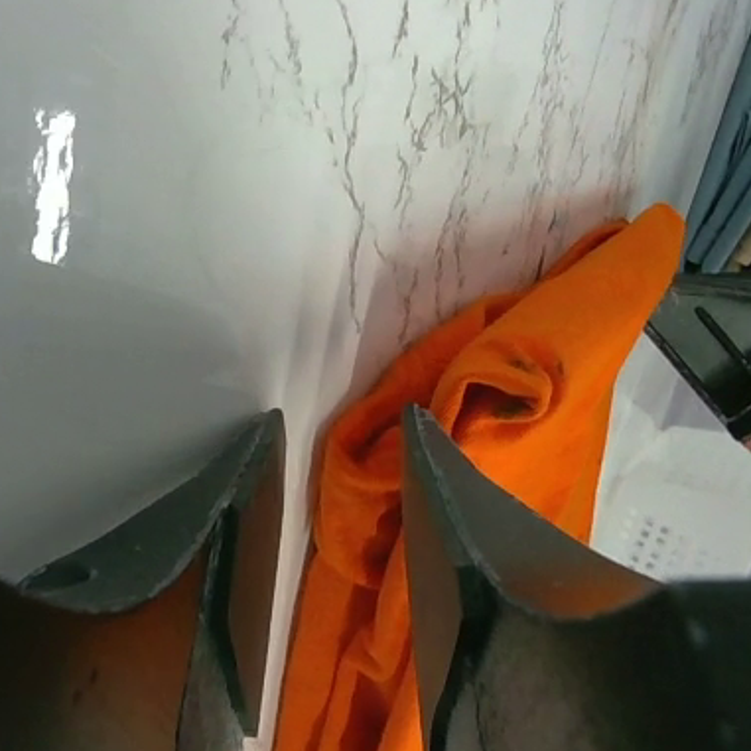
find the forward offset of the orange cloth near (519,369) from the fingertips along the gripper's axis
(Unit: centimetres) 1.4 centimetres.
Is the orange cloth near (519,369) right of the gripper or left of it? Right.
